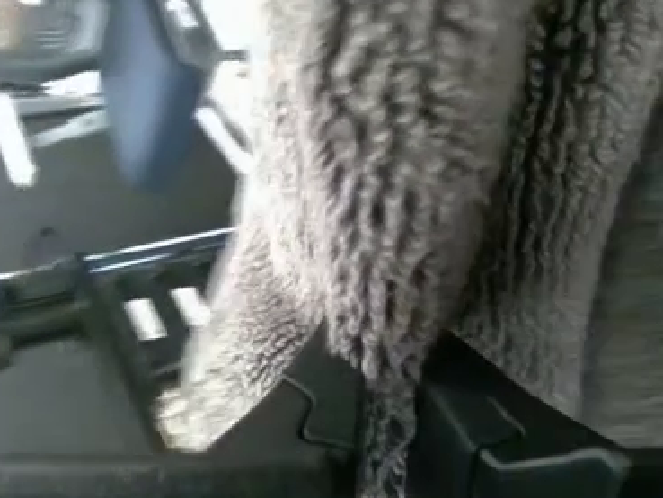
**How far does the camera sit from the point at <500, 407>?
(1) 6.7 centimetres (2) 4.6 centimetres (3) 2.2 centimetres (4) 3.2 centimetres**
1

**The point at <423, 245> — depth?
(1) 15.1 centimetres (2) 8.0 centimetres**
2

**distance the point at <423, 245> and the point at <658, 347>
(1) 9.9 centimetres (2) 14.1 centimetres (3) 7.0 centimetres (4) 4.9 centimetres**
3

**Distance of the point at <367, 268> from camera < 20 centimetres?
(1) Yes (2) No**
1

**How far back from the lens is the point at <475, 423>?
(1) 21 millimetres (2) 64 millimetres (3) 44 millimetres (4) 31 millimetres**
2

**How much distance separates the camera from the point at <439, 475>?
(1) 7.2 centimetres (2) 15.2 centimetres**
1

